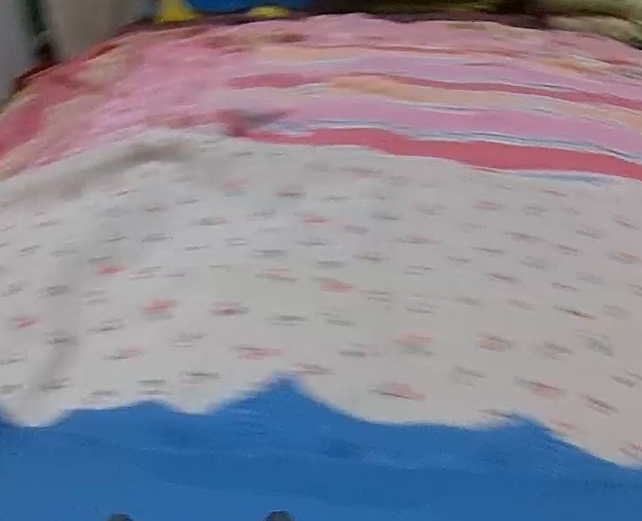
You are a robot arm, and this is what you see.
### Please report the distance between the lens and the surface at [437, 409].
0.294 meters

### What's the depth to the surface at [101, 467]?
0.241 meters

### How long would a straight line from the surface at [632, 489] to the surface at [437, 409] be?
0.107 meters

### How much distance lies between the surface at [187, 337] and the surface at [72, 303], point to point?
0.091 meters

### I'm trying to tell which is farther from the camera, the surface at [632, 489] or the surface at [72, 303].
The surface at [72, 303]

